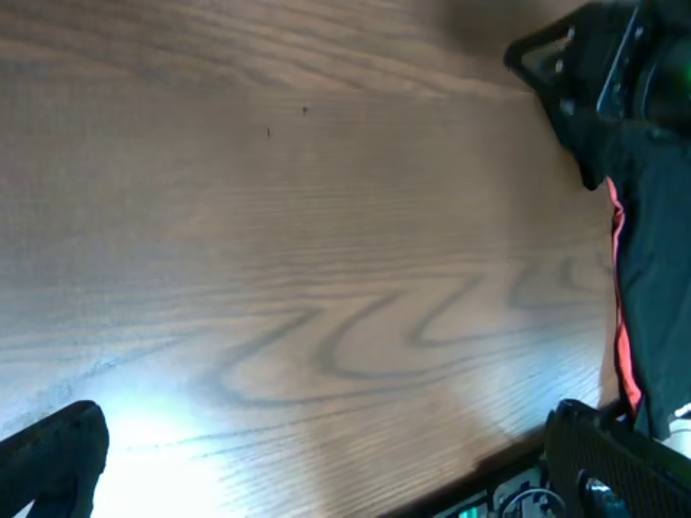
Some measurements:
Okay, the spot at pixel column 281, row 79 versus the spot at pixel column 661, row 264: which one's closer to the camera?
the spot at pixel column 281, row 79
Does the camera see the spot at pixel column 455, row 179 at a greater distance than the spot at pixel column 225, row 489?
yes
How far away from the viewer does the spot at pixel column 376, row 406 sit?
~42.0cm
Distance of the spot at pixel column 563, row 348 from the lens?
~57.2cm
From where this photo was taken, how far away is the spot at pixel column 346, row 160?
~40.2cm
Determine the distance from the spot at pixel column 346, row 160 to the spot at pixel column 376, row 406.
~21.9cm
